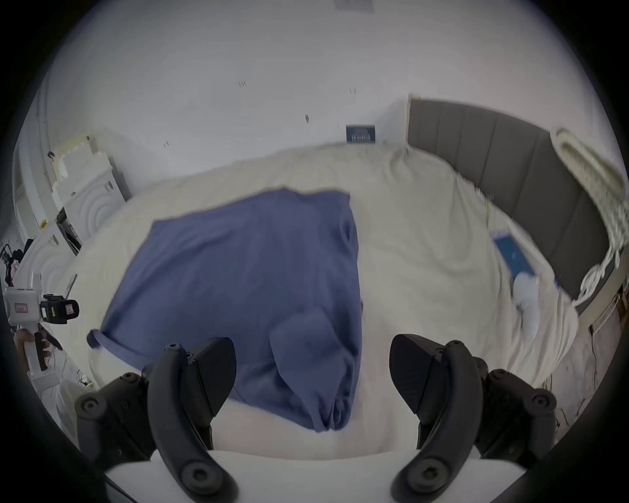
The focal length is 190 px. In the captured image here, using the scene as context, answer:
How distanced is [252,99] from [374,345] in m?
1.22

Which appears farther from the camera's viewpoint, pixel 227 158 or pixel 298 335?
pixel 227 158

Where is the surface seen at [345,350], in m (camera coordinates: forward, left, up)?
(0.200, -0.036, -0.117)

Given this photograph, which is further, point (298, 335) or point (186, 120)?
point (186, 120)

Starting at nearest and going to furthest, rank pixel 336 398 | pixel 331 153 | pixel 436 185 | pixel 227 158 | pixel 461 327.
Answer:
pixel 336 398
pixel 461 327
pixel 436 185
pixel 331 153
pixel 227 158

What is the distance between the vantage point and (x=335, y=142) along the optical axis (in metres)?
0.99

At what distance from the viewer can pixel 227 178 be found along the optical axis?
2.323 ft

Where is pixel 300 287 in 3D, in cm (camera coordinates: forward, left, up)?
(28.5, 2.2, -5.5)

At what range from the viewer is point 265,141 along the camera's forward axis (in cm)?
96.6

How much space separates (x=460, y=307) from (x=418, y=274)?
0.295 ft

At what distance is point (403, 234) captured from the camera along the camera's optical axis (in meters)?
0.34

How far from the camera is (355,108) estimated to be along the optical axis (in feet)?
2.77

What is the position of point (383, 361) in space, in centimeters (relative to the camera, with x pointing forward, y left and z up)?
(19.7, -8.6, -13.7)

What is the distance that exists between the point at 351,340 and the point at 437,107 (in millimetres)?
917

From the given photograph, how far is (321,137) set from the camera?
965 millimetres

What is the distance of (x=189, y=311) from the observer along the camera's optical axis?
0.27 metres

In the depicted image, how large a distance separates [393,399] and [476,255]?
0.30 m

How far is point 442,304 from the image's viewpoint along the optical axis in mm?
234

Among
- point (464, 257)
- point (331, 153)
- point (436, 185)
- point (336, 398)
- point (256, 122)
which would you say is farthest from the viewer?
point (256, 122)

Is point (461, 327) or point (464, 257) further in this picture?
point (464, 257)

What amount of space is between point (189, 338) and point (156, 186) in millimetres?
1363

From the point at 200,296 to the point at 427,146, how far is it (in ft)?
3.29

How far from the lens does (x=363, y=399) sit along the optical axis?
0.17 meters
